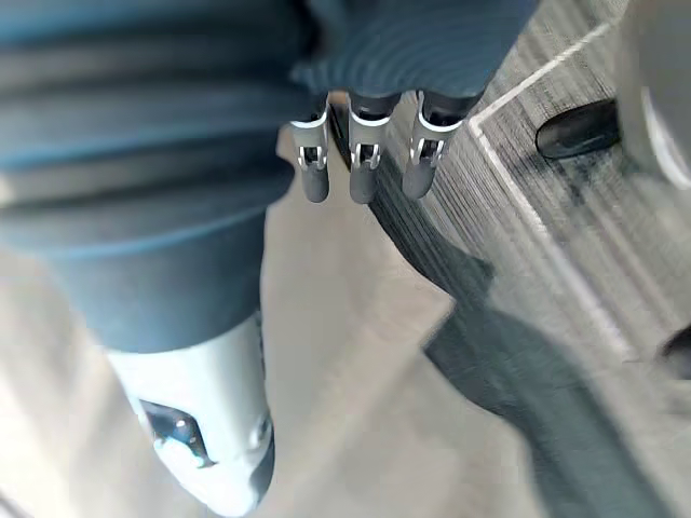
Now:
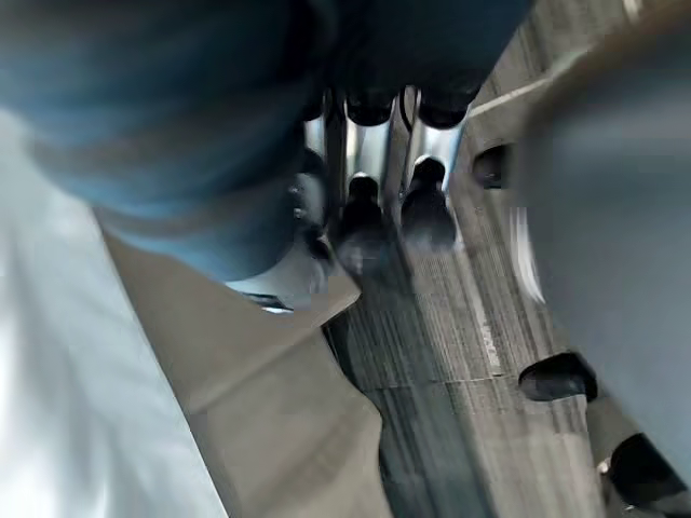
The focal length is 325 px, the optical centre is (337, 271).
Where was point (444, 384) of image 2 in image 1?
[567, 373]
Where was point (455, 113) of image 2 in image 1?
on the gripper
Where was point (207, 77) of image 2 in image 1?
on the gripper
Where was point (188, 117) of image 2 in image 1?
on the gripper
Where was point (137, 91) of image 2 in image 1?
on the gripper
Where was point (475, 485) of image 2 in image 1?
[633, 487]
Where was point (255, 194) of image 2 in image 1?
on the gripper
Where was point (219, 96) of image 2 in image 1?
on the gripper
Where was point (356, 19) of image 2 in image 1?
on the gripper
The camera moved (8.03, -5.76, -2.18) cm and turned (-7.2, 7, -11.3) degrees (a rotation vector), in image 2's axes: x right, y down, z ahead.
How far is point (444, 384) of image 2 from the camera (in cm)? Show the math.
Same point in image 1: (567, 373)
Lens distortion: small
Corrected for the turn = (567, 373) rotated by (7.2, -7, 11.3) degrees = (488, 359)
Shift in x = 488 - 444 = 44 px
Pixels from centre = 488 - 337 = 151 px
Depth = (focal length · move right - pixels from centre · move ahead) / shift = (325 · 8.03 - 151 · (-2.18)) / 44 = (2609.75 - (-329.18)) / 44 = 2938.93 / 44 = 66.8 cm
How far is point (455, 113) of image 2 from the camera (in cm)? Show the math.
Same point in image 1: it moves with the camera, so can't triangulate
Estimated depth ≈ 9.0 cm
